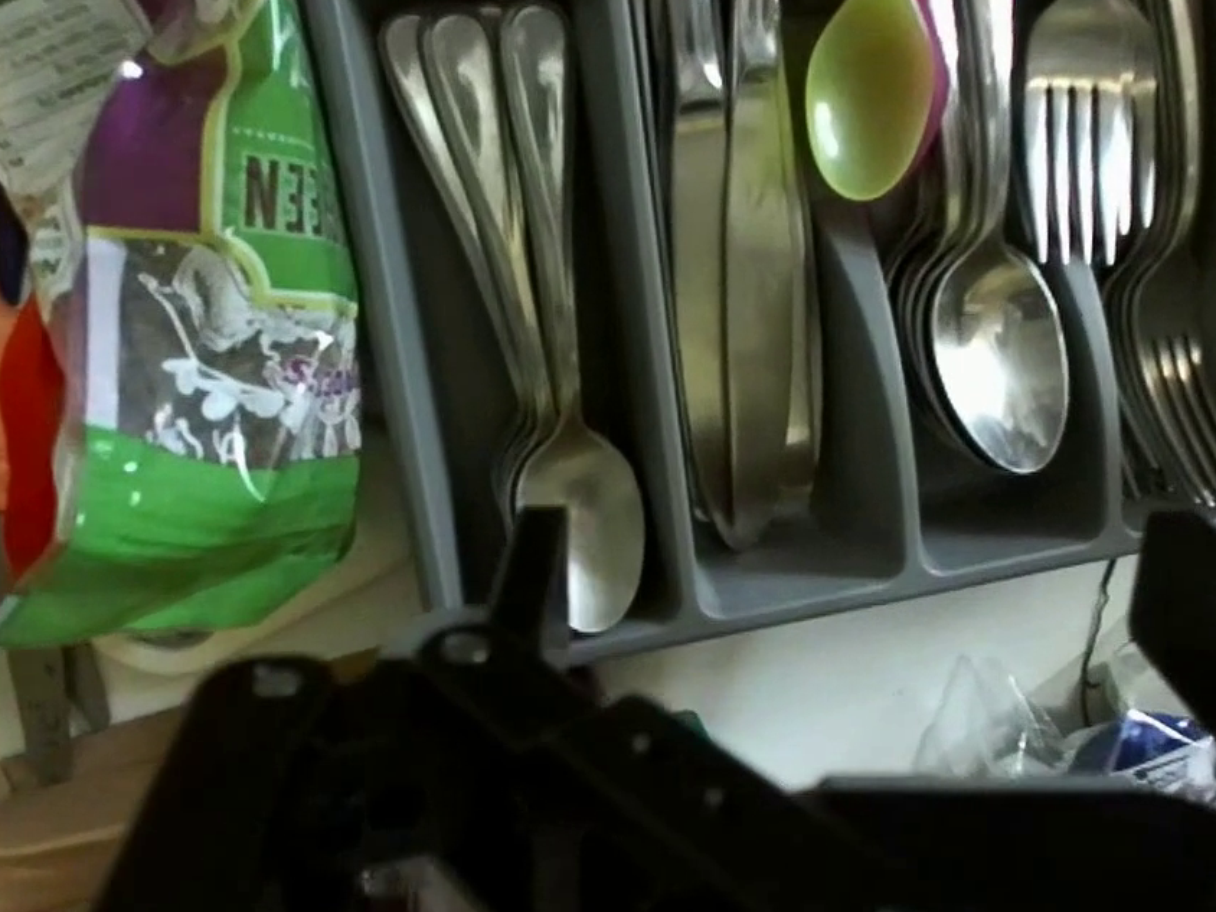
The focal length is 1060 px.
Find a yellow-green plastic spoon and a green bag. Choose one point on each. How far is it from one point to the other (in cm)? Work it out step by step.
Yellow-green plastic spoon: at (872, 92), depth ≈ 27.9 cm
Green bag: at (224, 345), depth ≈ 20.2 cm
Gap across the image ≈ 15.8 cm
Depth gap = 27.9 − 20.2 = 7.7 cm
Total distance = √(gap across the image² + depth gap²) = √(15.8² + 7.7²) = 17.6 cm
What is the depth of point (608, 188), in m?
0.278
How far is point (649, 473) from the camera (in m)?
0.294
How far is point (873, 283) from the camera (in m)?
0.297
